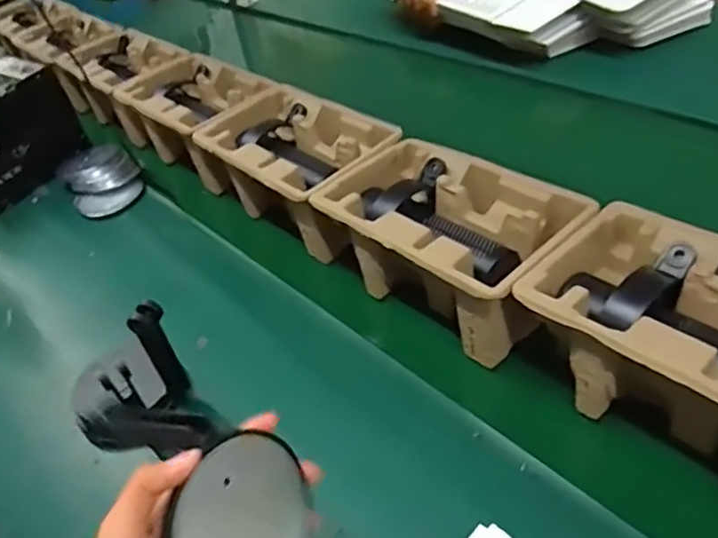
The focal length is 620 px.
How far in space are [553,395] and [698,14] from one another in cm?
70.1

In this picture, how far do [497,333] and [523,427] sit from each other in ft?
0.280

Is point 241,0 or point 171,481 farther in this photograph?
point 241,0

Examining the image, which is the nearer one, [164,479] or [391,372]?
[164,479]

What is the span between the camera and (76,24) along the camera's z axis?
3.719 feet

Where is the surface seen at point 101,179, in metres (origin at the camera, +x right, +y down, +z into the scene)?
(-0.359, -0.125, 0.846)

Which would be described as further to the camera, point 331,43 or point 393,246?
point 331,43

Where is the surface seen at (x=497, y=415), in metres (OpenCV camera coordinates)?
(0.120, 0.128, 0.552)

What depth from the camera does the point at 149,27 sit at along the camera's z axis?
1.602 m

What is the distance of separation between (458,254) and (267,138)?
33.3cm

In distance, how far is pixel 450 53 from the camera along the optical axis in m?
1.031

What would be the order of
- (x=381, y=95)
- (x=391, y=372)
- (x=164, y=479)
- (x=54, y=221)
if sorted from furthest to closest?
(x=381, y=95), (x=54, y=221), (x=391, y=372), (x=164, y=479)

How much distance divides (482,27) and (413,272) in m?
0.526

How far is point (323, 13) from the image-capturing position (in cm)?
126.3

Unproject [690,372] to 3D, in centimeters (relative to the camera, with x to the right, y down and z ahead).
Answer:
(20.4, 6.4, 39.9)

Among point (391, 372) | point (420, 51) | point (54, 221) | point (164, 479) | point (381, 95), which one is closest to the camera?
point (164, 479)

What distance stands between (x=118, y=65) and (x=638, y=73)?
811 millimetres

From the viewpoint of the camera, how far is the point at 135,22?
1591 millimetres

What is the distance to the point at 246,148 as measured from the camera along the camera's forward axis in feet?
2.279

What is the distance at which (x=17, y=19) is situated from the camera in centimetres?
122.3

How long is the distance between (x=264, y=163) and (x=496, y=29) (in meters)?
0.486

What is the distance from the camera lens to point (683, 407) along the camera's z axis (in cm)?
46.4

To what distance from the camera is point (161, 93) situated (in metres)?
0.837
